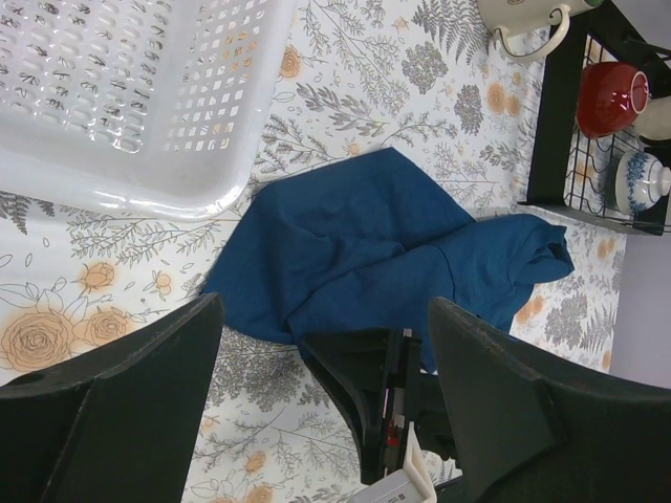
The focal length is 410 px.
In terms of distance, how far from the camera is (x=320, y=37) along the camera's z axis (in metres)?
0.379

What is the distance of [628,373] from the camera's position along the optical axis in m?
0.845

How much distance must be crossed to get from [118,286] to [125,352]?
0.778ft

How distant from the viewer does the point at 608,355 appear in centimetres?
84.3

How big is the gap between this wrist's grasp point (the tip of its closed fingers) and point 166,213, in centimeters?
11.3

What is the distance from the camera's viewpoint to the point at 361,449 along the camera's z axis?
30.4 centimetres

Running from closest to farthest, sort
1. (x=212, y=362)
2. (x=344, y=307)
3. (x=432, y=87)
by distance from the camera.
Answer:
1. (x=212, y=362)
2. (x=344, y=307)
3. (x=432, y=87)

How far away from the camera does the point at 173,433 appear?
0.346 feet

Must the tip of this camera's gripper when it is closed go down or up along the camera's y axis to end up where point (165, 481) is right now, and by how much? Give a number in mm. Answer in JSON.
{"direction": "down", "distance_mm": 38}

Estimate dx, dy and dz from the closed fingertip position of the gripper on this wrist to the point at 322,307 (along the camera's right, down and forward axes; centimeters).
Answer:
(-0.3, 3.0, 22.8)

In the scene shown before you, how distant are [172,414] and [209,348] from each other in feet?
0.108

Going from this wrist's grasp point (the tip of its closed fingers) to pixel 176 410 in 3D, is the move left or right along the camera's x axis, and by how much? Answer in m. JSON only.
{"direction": "left", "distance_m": 0.038}

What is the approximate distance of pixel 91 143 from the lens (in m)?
0.279

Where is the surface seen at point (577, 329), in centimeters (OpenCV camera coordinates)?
(45.8, 13.6, 74.6)

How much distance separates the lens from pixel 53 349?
281 mm

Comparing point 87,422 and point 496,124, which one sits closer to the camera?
point 87,422

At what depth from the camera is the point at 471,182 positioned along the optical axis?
52.6 cm

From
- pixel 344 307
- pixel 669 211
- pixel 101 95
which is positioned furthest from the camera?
pixel 669 211

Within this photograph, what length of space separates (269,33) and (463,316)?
8.05 inches

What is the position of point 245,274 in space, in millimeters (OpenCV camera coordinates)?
(-70, 16, 354)

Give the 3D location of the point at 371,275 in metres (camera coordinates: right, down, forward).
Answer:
(0.043, 0.019, 0.400)

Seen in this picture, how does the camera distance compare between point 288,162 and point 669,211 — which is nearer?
point 288,162

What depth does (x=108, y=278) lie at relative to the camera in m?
0.297

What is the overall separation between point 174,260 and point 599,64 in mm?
665

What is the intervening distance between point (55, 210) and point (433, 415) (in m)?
0.297

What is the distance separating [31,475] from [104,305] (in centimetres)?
26.6

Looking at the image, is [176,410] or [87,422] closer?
[87,422]
